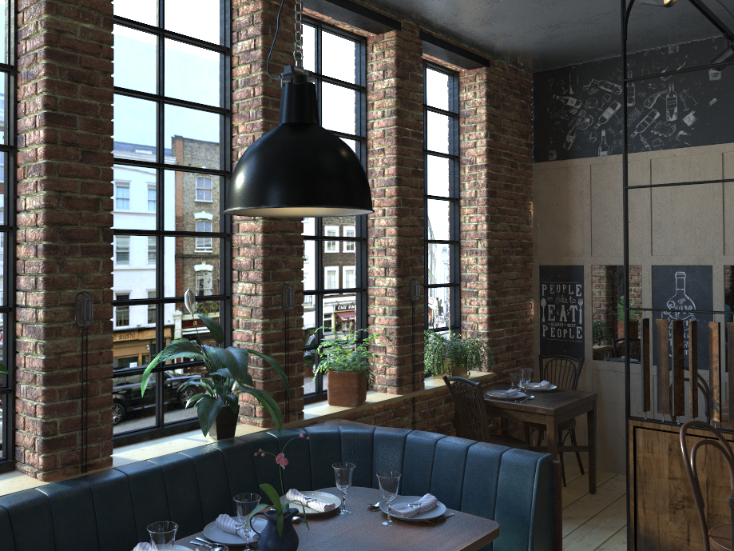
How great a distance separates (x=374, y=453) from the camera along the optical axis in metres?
3.62

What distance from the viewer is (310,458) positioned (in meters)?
3.58

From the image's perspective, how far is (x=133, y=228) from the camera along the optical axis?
11.0 ft

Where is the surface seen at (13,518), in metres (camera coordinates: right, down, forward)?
(-1.26, 0.87, 2.45)

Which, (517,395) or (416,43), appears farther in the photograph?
(517,395)

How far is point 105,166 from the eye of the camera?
2.92 meters

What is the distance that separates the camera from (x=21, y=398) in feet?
9.38

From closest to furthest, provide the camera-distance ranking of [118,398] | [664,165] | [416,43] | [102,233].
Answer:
[102,233] → [118,398] → [416,43] → [664,165]

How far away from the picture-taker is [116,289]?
10.8 feet

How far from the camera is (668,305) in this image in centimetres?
559

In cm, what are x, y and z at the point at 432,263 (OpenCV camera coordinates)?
(50, -9, 550)

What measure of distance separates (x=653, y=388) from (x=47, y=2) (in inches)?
196

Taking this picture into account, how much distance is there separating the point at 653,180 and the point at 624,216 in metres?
1.85

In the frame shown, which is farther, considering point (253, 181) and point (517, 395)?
point (517, 395)

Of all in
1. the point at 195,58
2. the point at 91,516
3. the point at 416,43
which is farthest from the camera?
the point at 416,43

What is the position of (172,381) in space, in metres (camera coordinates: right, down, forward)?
(-1.00, 0.55, 3.56)

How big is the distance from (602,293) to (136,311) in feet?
12.8

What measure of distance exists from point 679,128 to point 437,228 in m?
1.95

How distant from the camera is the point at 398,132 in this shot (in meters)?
4.63

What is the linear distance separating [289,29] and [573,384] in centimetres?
365

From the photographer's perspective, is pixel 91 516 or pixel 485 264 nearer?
pixel 91 516

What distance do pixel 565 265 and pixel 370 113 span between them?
232cm

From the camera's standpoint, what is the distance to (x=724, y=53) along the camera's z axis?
4.72m
